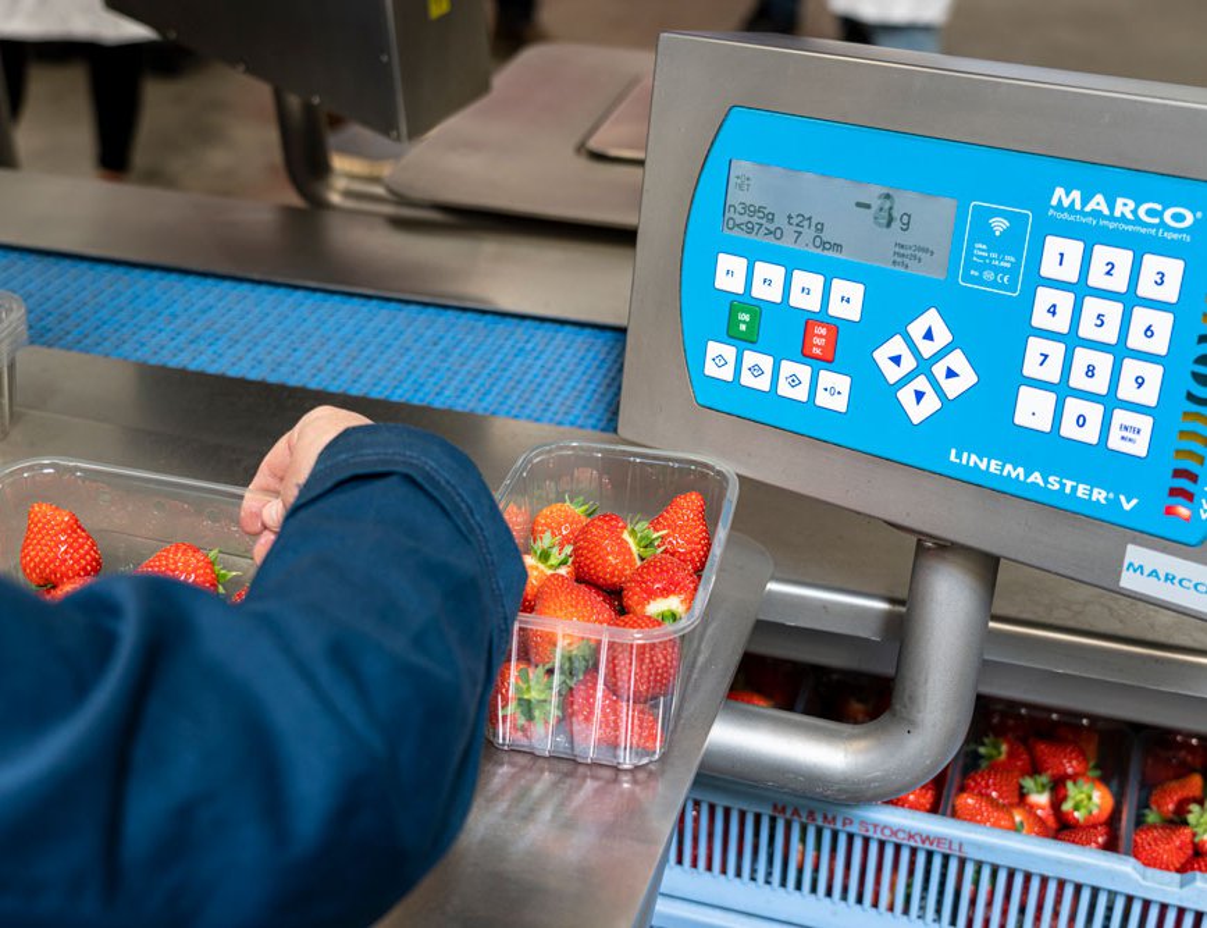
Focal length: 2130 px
Hey, how wide's the ripe strawberry near column 572, row 610 (millimetres)? Format: JSON
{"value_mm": 40}

Hey, how wide's the curved metal tube near column 910, row 713 (millimetres)? Format: JSON
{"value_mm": 43}

Longest visible extent of the digital weight readout (millimetres)? Format: JSON
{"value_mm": 113}

